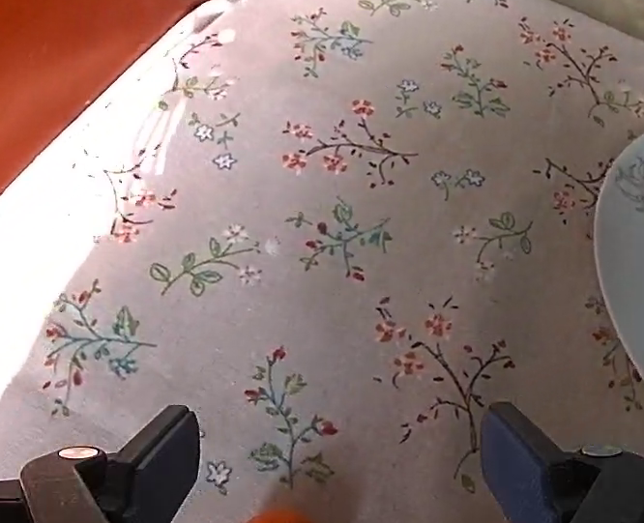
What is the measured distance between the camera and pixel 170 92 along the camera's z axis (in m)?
0.342

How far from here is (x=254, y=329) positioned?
0.900ft

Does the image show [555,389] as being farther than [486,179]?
No

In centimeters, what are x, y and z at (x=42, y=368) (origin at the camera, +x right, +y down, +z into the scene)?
(-10.6, 4.1, 25.8)

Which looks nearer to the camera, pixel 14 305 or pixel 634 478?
pixel 634 478

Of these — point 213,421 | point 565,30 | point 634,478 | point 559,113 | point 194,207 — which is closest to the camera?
point 634,478

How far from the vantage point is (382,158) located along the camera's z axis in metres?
0.328

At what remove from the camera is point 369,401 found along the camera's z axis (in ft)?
0.850

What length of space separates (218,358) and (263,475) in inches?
1.93

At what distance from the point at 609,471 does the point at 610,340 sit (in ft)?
0.643

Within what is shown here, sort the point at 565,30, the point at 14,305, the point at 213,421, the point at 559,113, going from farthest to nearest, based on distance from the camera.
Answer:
1. the point at 565,30
2. the point at 559,113
3. the point at 14,305
4. the point at 213,421

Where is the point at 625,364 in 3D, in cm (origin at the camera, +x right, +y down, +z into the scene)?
(12.2, 4.2, 27.1)

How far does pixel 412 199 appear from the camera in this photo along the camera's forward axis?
1.037ft

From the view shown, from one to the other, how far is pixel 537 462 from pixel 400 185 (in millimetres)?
221

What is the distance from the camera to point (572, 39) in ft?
1.236

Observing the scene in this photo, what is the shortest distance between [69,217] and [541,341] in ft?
0.671

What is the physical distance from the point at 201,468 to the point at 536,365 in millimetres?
131

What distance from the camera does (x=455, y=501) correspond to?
237 mm

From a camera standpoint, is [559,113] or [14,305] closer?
[14,305]

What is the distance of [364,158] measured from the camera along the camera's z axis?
0.328 metres

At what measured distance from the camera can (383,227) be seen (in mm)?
306

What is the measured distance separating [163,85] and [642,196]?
9.26 inches

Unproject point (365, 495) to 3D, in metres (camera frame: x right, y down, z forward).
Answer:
(0.015, 0.080, 0.238)
